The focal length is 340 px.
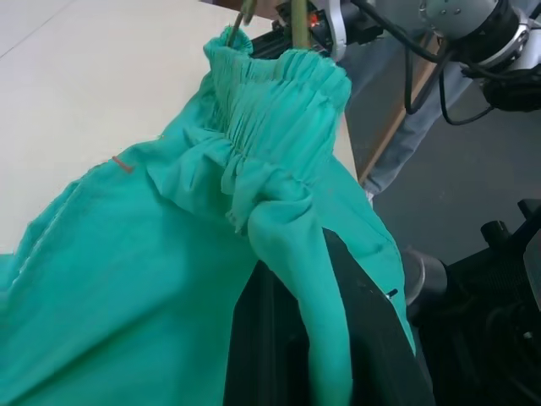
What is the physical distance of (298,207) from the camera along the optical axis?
0.07 m

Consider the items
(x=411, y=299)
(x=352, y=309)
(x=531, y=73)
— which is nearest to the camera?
(x=352, y=309)

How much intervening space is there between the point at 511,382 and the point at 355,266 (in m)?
0.36

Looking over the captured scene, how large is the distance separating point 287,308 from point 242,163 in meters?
0.03

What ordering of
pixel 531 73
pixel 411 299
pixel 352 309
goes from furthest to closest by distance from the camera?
pixel 411 299, pixel 531 73, pixel 352 309

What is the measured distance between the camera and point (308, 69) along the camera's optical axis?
0.08 metres

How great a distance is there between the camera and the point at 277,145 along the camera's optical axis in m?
0.07

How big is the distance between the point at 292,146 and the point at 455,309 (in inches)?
16.46

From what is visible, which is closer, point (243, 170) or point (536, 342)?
point (243, 170)

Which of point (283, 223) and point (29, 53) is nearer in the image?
point (283, 223)

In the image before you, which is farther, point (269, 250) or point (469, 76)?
point (469, 76)

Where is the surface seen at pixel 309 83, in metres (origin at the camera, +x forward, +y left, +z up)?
(0.079, -0.009, 0.029)

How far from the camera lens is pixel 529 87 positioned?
0.977 ft

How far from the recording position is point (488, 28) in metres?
0.27

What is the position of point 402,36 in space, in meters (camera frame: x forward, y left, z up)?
(0.266, -0.107, 0.136)

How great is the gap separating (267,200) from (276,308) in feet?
0.07

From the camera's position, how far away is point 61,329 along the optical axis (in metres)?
0.14

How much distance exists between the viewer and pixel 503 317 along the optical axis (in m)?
0.34

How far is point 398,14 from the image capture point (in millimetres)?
272

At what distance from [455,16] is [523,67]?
85 millimetres

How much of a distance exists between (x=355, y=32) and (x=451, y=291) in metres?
0.33

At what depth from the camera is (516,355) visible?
0.32m

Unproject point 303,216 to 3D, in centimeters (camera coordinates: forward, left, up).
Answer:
(6.7, -0.7, -0.3)
